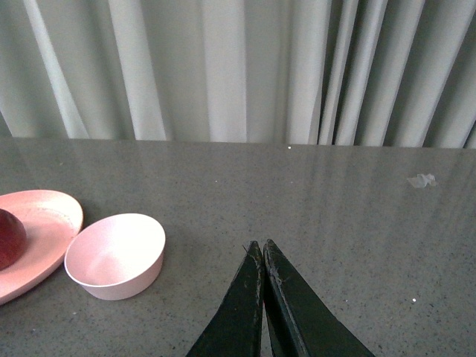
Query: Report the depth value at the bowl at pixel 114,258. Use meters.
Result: 0.397 m from the camera.
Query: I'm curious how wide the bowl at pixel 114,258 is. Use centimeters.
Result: 11.9 cm wide.
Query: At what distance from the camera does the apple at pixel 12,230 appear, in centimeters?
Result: It's 38.6 cm away.
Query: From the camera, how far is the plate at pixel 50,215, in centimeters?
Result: About 47.5 cm from the camera.
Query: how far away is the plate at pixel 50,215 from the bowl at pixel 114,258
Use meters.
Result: It comes to 0.166 m.
